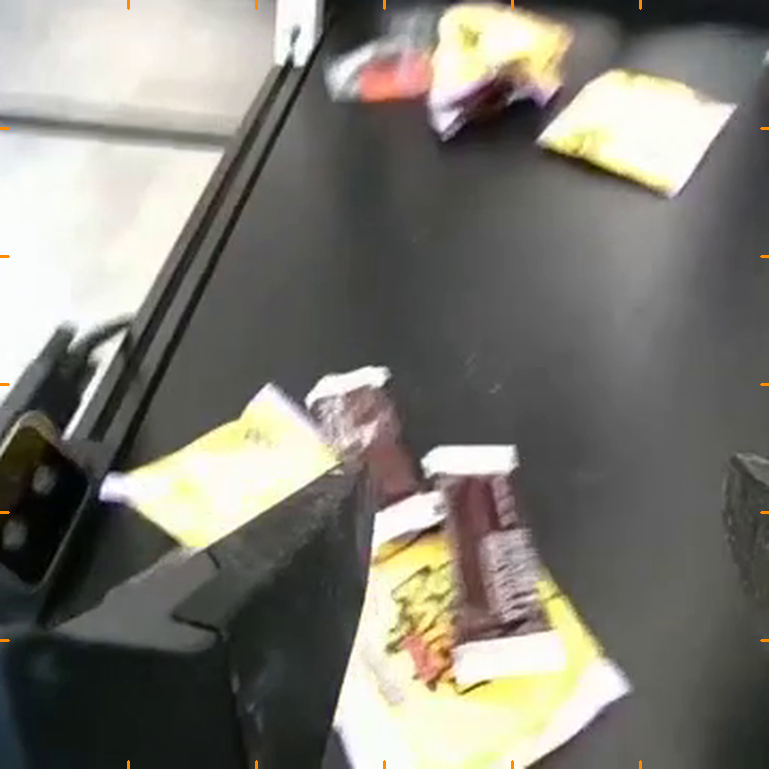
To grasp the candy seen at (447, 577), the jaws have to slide left.
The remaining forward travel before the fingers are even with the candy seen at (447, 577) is 3.3 inches.
